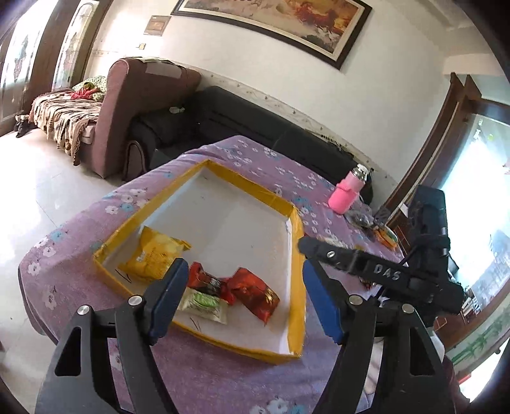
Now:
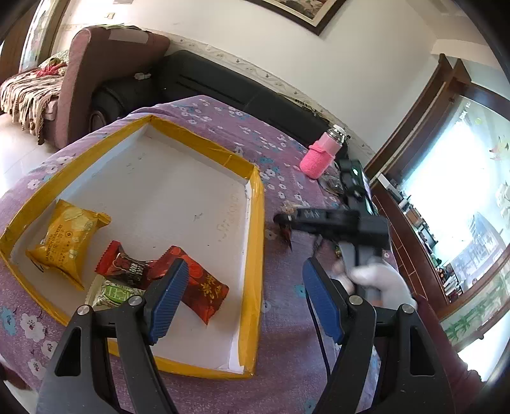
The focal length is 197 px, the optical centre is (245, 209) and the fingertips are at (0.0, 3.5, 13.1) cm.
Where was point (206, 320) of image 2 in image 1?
[266, 321]
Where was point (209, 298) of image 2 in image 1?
[269, 305]
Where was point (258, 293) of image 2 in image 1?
[302, 304]
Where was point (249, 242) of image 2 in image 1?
[292, 266]
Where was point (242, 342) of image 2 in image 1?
[291, 336]
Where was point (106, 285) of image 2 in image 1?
[194, 293]
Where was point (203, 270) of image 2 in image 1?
[266, 285]
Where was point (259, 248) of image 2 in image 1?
[300, 272]
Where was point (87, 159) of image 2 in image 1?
[164, 196]
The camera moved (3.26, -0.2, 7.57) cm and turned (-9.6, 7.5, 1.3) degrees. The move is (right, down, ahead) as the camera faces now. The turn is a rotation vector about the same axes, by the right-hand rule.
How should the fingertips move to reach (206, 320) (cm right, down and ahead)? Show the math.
Match in image 1: (266, 321)
Lens distortion: large, but it mostly cancels out here
Without the rotation = (266, 321) rotated by (9.6, -7.5, -1.3) degrees = (241, 280)
Parallax in y = 280 − 320 = -40 px
Pixels from centre = 280 − 209 = 71 px
Depth = (focal length × move down − pixels from centre × move ahead) ÷ parallax = (197 × (-0.2) − 71 × 7.57) ÷ (-40) = (-39.4 − 537.47) ÷ (-40) = -576.87 ÷ (-40) = 14.4 cm
Right of the camera ≈ -3.2 cm
Down from the camera ≈ 9.3 cm
Offset = (right, down, depth) − fingertips = (-3.2, 9.3, 14.4) − (0.0, 3.5, 13.1) = (-3.2, 5.8, 1.3) cm
Between the fingers? no
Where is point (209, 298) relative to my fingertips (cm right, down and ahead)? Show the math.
Match in image 1: (269, 305)
Lens distortion: too large to triangulate
Estimated depth ≈ 15.6 cm
Right of the camera ≈ -3.1 cm
Down from the camera ≈ 7.7 cm
Offset = (right, down, depth) − fingertips = (-3.1, 7.7, 15.6) − (0.0, 3.5, 13.1) = (-3.1, 4.2, 2.5) cm
Between the fingers? no
